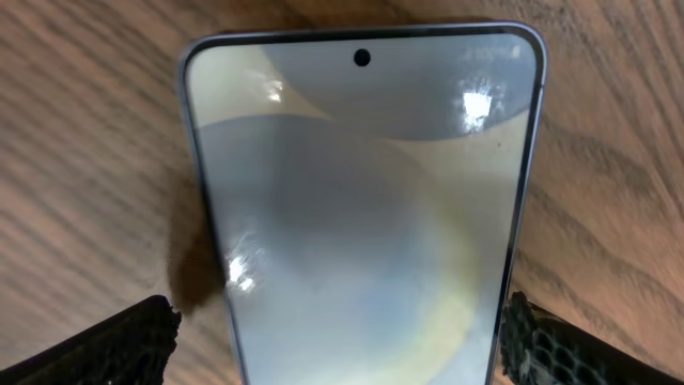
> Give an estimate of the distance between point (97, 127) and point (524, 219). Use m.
Approximately 0.110 metres
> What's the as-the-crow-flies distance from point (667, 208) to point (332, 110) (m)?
Approximately 0.097 metres
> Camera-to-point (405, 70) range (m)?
Approximately 0.069 metres
